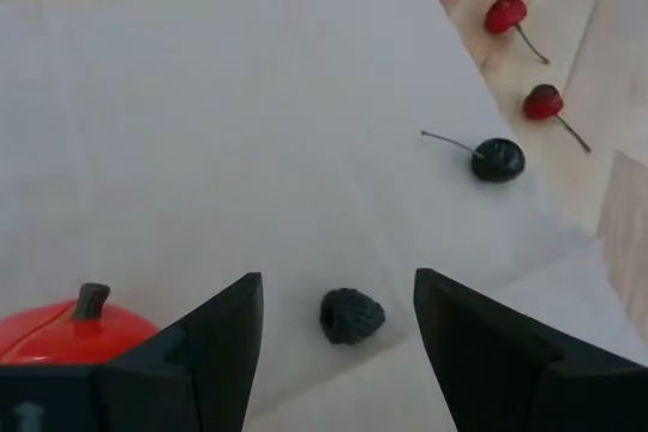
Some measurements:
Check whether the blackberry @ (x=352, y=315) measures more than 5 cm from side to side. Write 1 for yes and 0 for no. 0
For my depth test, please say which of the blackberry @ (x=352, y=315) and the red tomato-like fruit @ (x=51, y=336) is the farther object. The blackberry
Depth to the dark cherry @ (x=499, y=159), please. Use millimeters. ~200 mm
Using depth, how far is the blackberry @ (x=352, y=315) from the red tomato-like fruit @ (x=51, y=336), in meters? ~0.107 m
